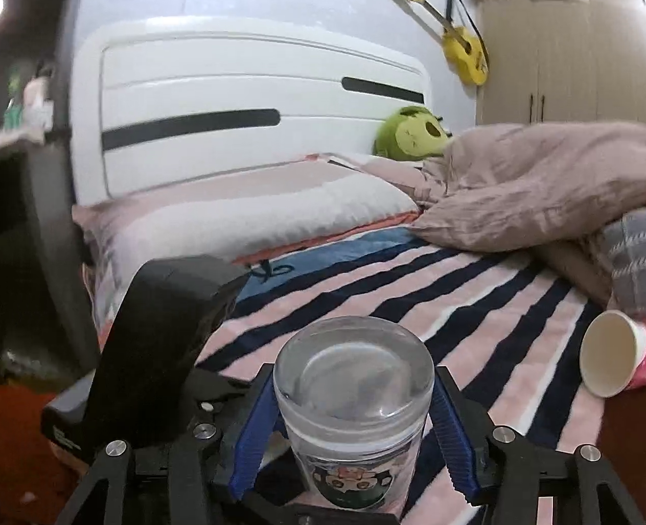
Prompt: Measure how far the point at (204, 413) and the point at (564, 328) are from each other. (in cm) Answer in JSON.
Response: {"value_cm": 39.7}

Prompt: Tell me the distance between the point at (431, 387) and the point at (321, 79). (in cm) Answer in JSON.
Response: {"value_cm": 109.9}

Prompt: Tell me how far into the scene the point at (359, 388) sits, measured from the camera. (in cm) Answer in JSON.
Response: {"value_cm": 9.5}

Prompt: Say the depth of the point at (321, 79). (in cm) Answer in JSON.
Response: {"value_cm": 95.7}

Prompt: Say which is nearer to the lens: the point at (431, 387) or the point at (204, 413). Answer in JSON.
Response: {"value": "point at (431, 387)"}

Prompt: Guess how far the point at (564, 328) is from the lens. (in cm) Answer in JSON.
Response: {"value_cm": 30.1}

Prompt: What depth would a depth sensor at the camera report for the point at (364, 28) (cm)? Answer in JSON.
Response: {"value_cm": 112.9}

Prompt: Roughly how far is the point at (364, 28) from the point at (356, 87) in the actual scene (cm)? Answer in JSON.
Response: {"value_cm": 41.0}

